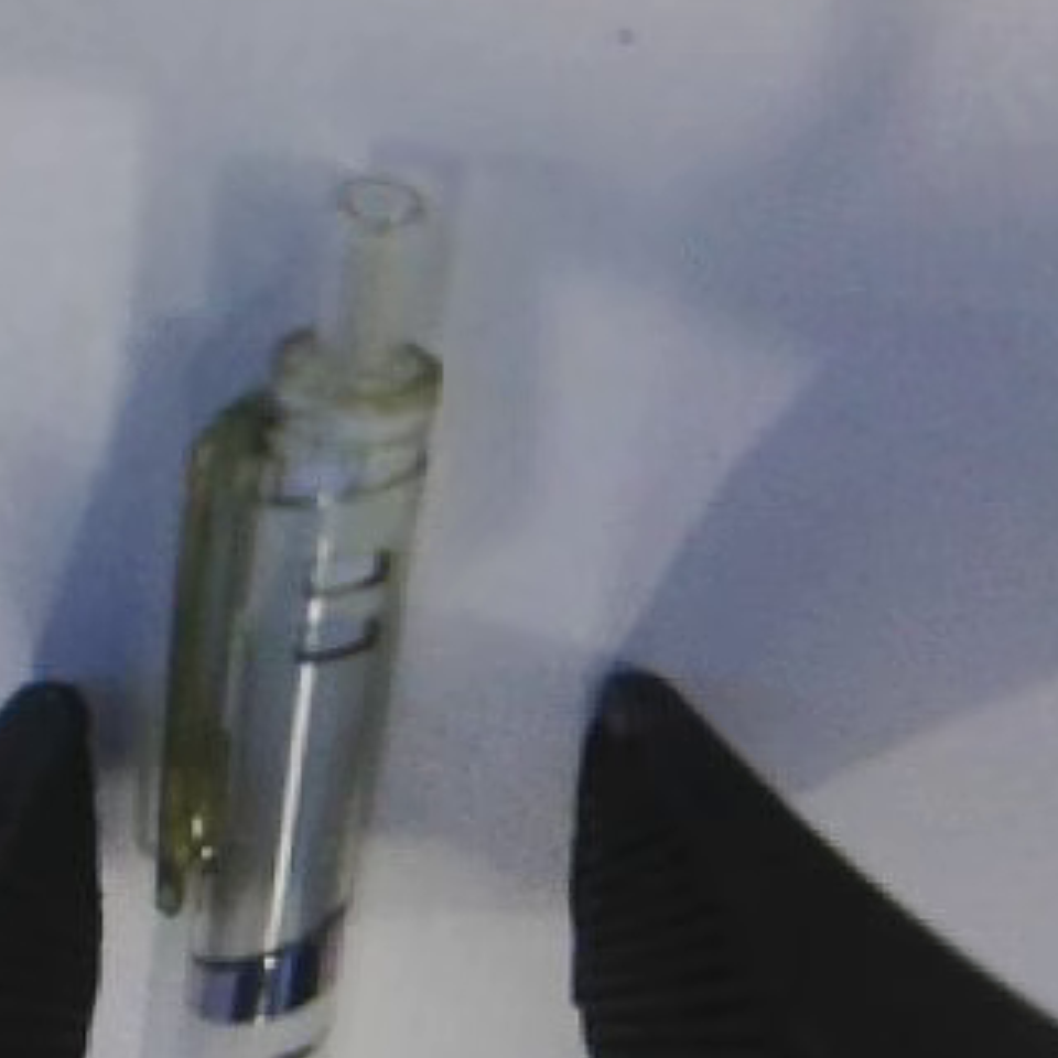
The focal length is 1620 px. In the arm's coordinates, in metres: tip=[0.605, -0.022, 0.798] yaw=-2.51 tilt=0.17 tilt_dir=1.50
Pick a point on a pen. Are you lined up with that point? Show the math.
Pen: pixel (289, 715)
Spot straight below the gripper: (331, 725)
Offset right in the picture ≈ -0.002 m
Offset up in the picture ≈ 0.009 m
Picture right, in the arm's axes = (cos(yaw), sin(yaw)) = (cos(-2.51), sin(-2.51)) = (-0.807, -0.590)
Picture up, in the arm's axes = (-sin(yaw), cos(yaw)) = (0.590, -0.807)
Move = offset right × picture right + offset up × picture up = -0.002 × (-0.807, -0.590) + 0.009 × (0.590, -0.807) = (0.007, -0.006) m
Goal = tip + move = (0.605, -0.022) + (0.007, -0.006) = (0.612, -0.028) m
Distance to move = √(0.007² + (-0.006)²) = 0.009 m
Lined up (within 0.02 m)? 0.009 < 0.02, so yes
